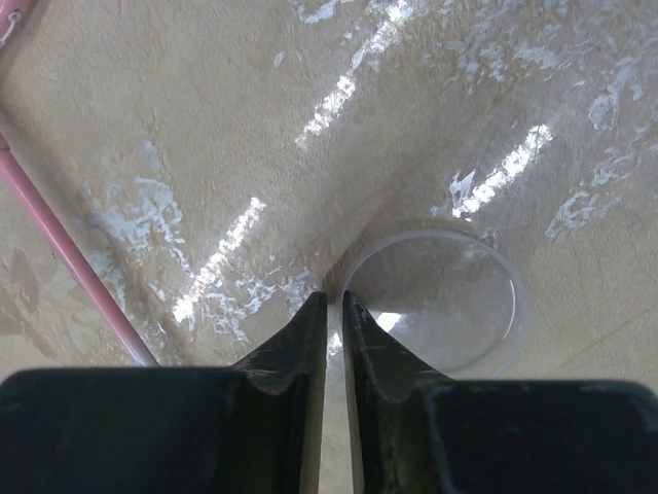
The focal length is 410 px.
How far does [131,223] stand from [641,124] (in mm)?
172

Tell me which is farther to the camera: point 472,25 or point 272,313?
point 272,313

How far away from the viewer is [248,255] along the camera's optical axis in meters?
0.15

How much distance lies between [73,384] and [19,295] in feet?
0.59

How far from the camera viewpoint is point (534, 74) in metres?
0.12

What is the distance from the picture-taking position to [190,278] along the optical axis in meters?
0.16

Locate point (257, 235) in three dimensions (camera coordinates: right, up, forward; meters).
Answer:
(-0.029, 0.007, 0.147)

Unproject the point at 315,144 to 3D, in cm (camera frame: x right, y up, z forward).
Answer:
(-0.7, 3.5, 13.2)

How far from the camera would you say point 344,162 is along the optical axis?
0.435 ft

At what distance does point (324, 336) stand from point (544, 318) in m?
0.08

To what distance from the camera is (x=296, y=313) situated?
0.12 meters

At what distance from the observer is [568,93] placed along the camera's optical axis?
0.12 m

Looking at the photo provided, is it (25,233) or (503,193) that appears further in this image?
(25,233)

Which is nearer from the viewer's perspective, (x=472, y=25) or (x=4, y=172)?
(x=472, y=25)

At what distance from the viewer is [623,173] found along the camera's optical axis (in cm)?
12.2

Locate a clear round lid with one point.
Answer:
[437, 298]

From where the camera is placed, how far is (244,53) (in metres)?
0.12

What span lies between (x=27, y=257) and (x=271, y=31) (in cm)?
13.5
